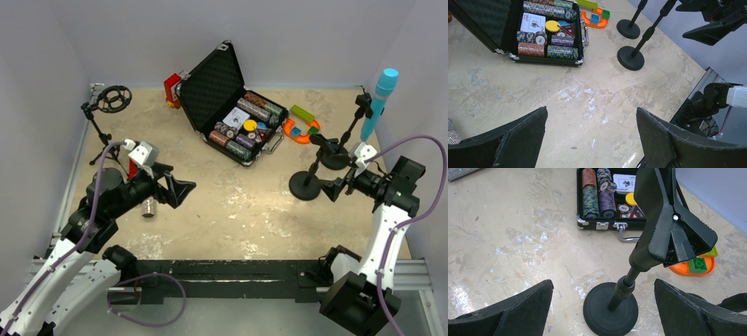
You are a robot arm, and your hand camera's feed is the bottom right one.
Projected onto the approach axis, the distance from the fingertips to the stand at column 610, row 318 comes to 0.07 m.
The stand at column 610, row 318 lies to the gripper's right.
